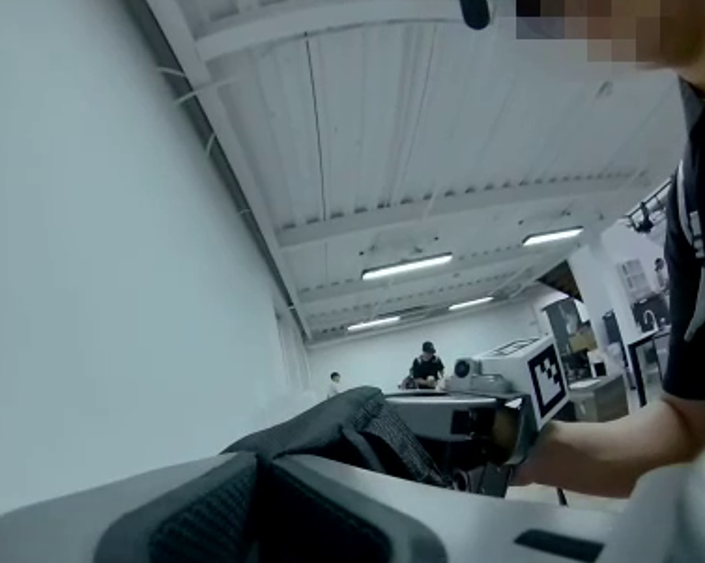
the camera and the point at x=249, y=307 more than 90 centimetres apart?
Yes

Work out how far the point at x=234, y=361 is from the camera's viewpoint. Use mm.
1096 millimetres

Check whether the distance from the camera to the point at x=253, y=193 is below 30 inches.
No

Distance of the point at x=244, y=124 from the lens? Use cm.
155.4 centimetres

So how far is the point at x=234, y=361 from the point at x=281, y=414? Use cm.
39.8 centimetres

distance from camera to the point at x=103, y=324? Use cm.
37.1 centimetres

